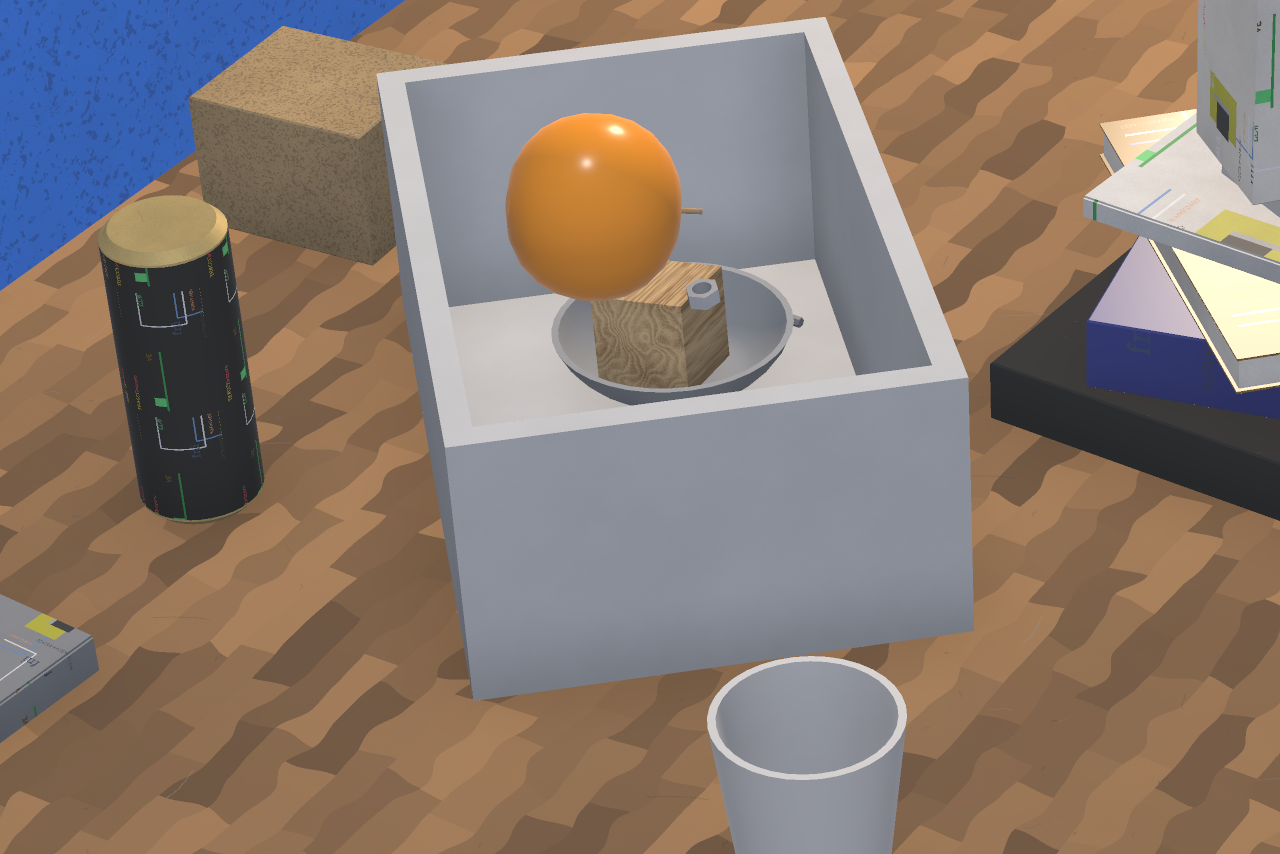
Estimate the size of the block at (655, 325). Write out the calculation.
Actual size ~ 5.9 cm
Opposite edges: (594, 331), (725, 319)
Size in pixels = sqrt((725 - 594)**2 + (331 - 319)**2) = 132 px
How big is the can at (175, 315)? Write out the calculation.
Actual size ~ 14.0 cm
Opposite edges: (156, 197), (210, 522)
Size in pixels = sqrt((210 - 156)**2 + (522 - 197)**2) = 329 px
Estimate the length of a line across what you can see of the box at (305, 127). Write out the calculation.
Actual size ~ 10.2 cm
Opposite edges: (276, 240), (329, 36)
Size in pixels = sqrt((329 - 276)**2 + (240 - 36)**2) = 211 px
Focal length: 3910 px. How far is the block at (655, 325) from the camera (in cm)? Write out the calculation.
Distance from the camera = focal length * actual size / size in pixels = 3910 * 5.9 / 132 = 174.8 cm
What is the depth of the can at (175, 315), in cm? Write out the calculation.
Distance from the camera = focal length * actual size / size in pixels = 3910 * 14.0 / 329 = 166.4 cm
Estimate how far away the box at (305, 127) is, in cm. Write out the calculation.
Distance from the camera = focal length * actual size / size in pixels = 3910 * 10.2 / 211 = 189.0 cm
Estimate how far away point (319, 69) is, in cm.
183.1
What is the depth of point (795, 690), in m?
1.398
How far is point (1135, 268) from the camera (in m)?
1.650
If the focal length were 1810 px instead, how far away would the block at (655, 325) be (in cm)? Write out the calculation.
Distance from the camera = focal length * actual size / size in pixels = 1810 * 5.9 / 132 = 80.9 cm
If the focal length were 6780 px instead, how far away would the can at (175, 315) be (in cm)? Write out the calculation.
Distance from the camera = focal length * actual size / size in pixels = 6780 * 14.0 / 329 = 288.5 cm
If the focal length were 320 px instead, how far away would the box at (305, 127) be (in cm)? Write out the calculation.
Distance from the camera = focal length * actual size / size in pixels = 320 * 10.2 / 211 = 15.5 cm
